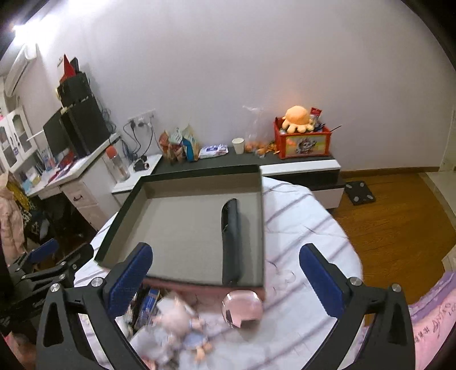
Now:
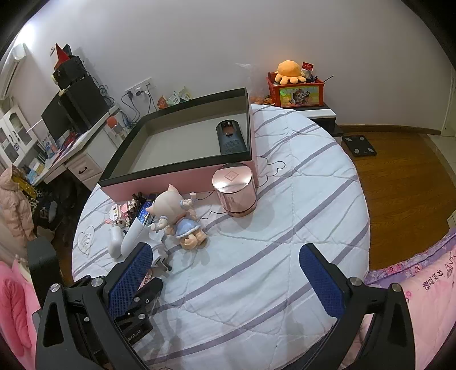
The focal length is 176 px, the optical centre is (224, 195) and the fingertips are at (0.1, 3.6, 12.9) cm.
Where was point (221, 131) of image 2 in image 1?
[227, 216]
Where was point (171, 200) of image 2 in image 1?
[180, 321]
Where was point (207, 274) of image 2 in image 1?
out of view
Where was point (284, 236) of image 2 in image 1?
[284, 350]
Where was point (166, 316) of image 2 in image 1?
out of view
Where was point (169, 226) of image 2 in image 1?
[176, 337]
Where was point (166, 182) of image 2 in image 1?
[171, 287]
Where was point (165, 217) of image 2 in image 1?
[172, 332]
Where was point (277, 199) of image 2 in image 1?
[282, 318]
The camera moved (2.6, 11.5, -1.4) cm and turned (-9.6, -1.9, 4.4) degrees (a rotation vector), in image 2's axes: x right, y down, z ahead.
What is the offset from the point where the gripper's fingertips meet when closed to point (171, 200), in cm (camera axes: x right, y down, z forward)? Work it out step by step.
Match in image 1: (180, 321)
Lens distortion: too large to triangulate
Depth ~ 19.7 cm
Right of the camera ~ -6.1 cm
Down from the camera ~ 0.6 cm
Offset = (right, down, depth) - fingertips = (-6.1, 0.6, 19.7) - (0.1, 3.6, 12.9) = (-6.2, -3.0, 6.8) cm
Between the fingers? no
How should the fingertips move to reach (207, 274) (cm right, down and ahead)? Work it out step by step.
Match in image 1: out of view, so can't triangulate
Depth ~ 18.1 cm
Right of the camera ~ -1.9 cm
Down from the camera ~ 8.8 cm
Offset = (right, down, depth) - fingertips = (-1.9, 8.8, 18.1) - (0.1, 3.6, 12.9) = (-2.0, 5.2, 5.2) cm
Between the fingers? no
